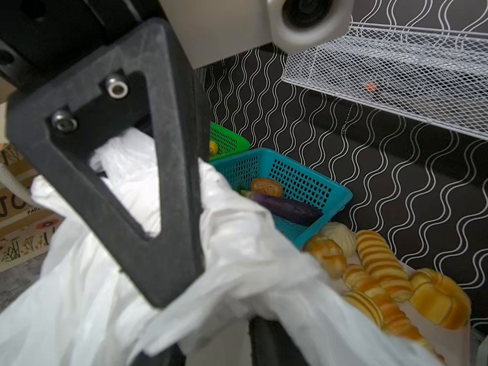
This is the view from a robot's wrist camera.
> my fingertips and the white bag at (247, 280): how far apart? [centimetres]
3.5
